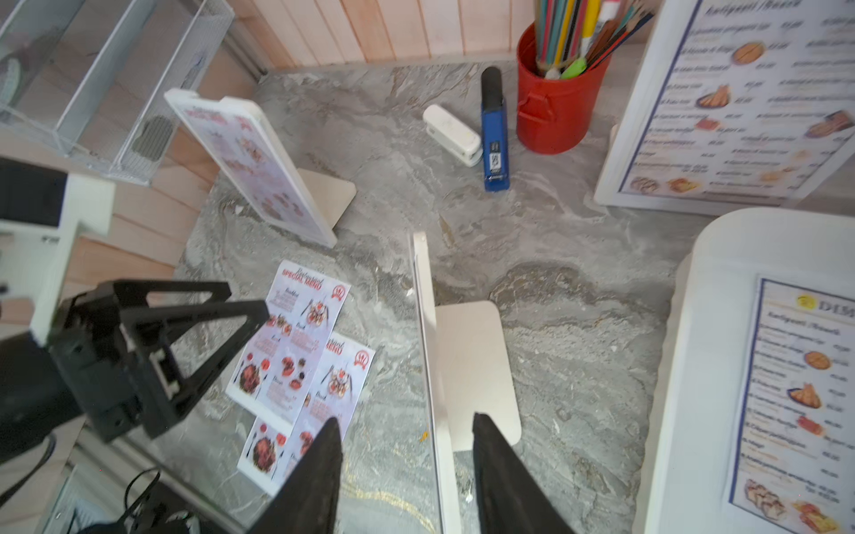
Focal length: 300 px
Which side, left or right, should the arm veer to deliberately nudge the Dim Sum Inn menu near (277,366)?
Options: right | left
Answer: left
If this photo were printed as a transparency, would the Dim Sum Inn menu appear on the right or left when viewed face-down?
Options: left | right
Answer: right
